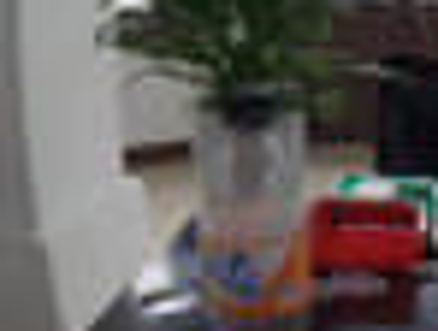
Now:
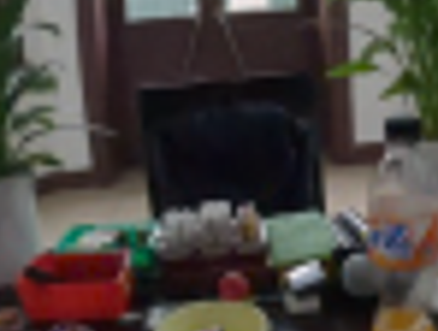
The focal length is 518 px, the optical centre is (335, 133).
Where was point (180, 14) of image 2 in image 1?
out of view
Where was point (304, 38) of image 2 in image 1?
out of view
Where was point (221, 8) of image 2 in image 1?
out of view
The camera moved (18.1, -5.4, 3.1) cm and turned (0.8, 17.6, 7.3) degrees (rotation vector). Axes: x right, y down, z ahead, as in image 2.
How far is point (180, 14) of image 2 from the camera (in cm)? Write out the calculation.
Match in image 1: out of view, so can't triangulate
Depth ≈ 366.6 cm
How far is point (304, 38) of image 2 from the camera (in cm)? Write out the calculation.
Match in image 1: out of view, so can't triangulate
Depth ≈ 384.1 cm
